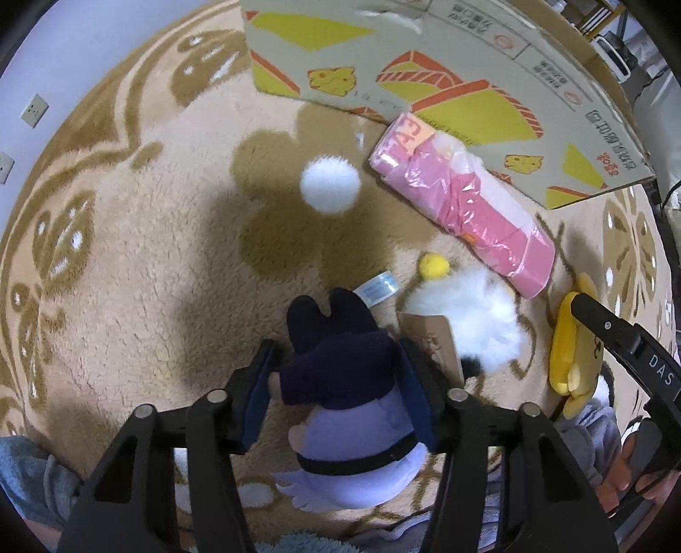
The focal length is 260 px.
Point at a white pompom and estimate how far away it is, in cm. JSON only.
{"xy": [331, 183], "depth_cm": 13.4}
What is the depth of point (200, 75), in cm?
13.8
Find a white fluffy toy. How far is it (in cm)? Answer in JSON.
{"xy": [473, 315], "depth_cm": 10.1}
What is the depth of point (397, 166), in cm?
11.7
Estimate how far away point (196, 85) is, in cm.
13.8
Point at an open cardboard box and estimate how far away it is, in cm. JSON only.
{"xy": [426, 64], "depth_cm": 8.5}
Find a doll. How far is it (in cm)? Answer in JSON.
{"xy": [341, 383], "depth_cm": 8.8}
